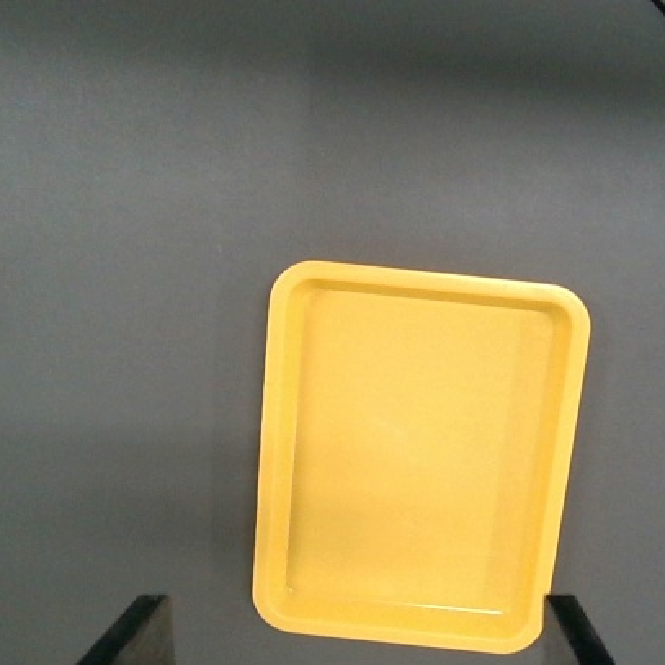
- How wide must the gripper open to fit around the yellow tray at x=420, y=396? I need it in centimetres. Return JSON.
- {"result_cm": 26}
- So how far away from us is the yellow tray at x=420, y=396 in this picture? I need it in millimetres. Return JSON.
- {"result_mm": 556}
